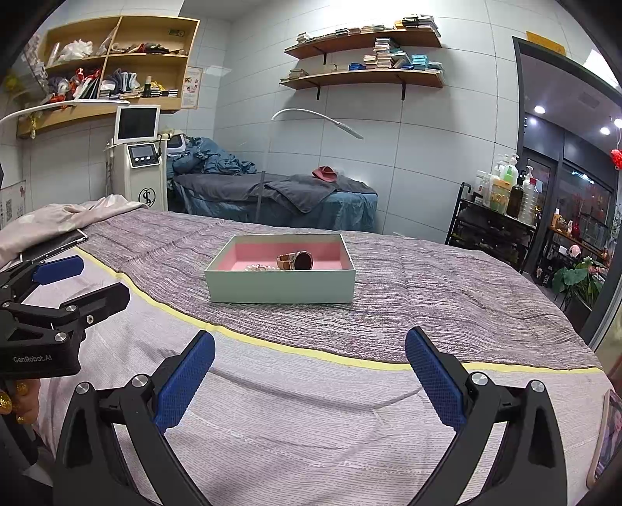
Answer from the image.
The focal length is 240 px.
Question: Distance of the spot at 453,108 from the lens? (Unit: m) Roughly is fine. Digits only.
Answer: 0.97

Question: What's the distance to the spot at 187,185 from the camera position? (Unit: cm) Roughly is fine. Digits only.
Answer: 161

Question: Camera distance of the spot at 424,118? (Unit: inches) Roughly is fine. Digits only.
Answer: 44

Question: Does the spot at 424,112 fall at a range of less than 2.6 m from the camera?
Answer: yes

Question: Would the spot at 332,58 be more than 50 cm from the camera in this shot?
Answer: yes

